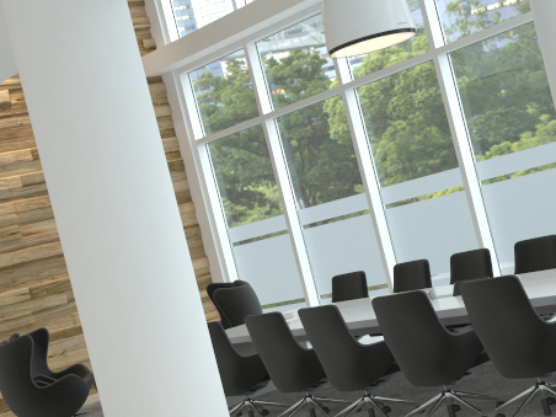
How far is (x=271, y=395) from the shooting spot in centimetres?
1069

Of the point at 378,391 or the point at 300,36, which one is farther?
the point at 300,36

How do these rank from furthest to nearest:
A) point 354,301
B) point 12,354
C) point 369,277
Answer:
point 369,277 → point 12,354 → point 354,301

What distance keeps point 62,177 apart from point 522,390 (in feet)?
13.0

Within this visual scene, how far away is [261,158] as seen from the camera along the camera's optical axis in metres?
15.6

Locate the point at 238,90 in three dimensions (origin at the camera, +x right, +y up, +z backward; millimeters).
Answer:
(-576, 1688, -15719)

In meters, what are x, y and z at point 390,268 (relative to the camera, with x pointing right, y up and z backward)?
(1.44, -0.78, -13.99)

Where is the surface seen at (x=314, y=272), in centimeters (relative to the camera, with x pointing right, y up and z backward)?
(50, -90, -1520)

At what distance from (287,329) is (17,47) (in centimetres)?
342

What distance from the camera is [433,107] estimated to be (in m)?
13.2

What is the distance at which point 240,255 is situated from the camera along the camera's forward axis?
53.3 feet

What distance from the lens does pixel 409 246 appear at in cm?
1386

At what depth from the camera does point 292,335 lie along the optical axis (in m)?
8.32

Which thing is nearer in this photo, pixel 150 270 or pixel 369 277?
pixel 150 270

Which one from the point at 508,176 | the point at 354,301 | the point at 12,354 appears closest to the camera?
the point at 354,301

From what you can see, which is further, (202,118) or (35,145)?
(202,118)

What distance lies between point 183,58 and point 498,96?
16.5 ft

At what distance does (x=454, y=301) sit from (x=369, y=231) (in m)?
6.24

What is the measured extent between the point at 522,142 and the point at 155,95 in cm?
619

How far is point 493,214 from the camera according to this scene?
42.0 ft

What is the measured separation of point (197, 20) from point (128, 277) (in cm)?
1098

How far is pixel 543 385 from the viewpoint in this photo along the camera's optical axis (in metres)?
6.83

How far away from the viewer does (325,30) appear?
34.5 feet
